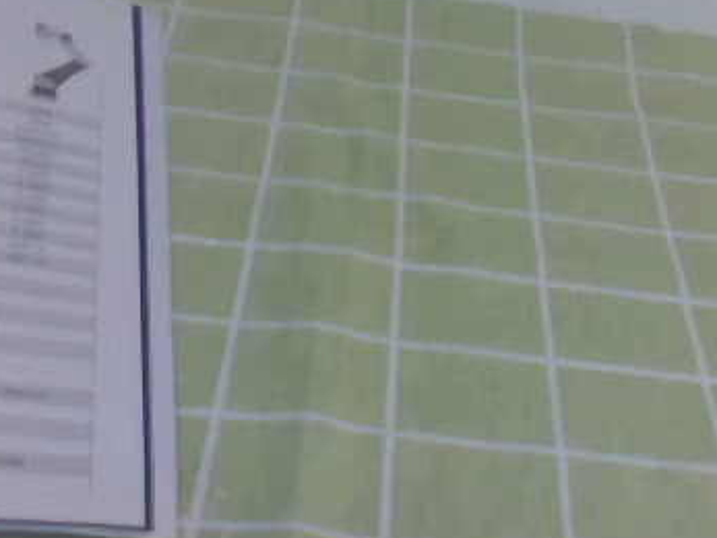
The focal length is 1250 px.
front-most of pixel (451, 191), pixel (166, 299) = Pixel (166, 299).
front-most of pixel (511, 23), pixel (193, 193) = Pixel (193, 193).
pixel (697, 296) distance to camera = 41 cm.
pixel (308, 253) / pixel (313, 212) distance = 2 cm.
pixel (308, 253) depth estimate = 40 cm.
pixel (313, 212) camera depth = 42 cm.
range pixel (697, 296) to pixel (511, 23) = 19 cm.
